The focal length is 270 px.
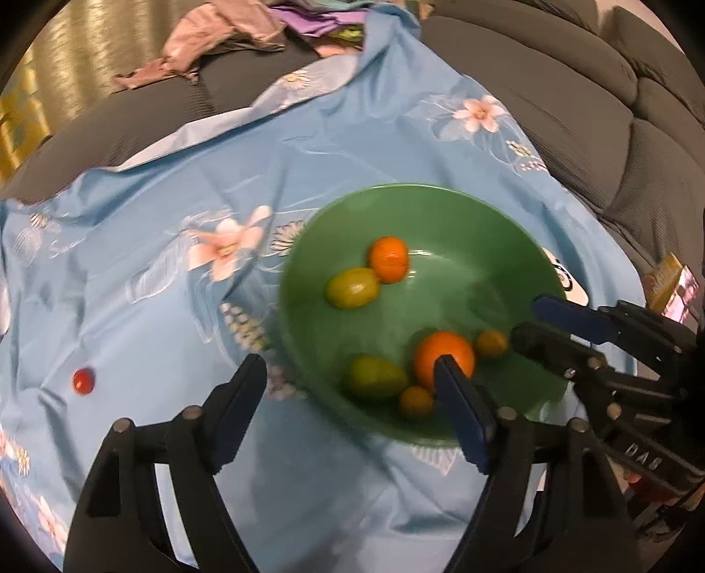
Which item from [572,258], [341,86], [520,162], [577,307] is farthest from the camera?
[341,86]

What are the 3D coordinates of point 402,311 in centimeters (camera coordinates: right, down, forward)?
(4.4, 2.1, 23.5)

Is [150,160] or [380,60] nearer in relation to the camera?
[150,160]

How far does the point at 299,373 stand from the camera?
17.5 centimetres

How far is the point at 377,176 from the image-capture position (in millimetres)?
357

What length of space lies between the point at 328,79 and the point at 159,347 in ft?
1.760

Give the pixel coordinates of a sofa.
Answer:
(572, 110)

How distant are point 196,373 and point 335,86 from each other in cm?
54.1

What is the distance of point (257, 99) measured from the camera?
15.29 inches

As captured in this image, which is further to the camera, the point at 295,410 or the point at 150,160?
the point at 150,160

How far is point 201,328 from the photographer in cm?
22.0

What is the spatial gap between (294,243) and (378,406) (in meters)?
0.126

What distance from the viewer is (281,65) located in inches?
16.06

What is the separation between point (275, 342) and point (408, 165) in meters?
0.332

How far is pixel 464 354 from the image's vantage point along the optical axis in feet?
0.555

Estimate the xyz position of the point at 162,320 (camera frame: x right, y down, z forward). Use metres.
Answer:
(-0.188, 0.032, 0.217)

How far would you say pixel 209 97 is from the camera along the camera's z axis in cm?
37.2

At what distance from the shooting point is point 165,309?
22.1 centimetres
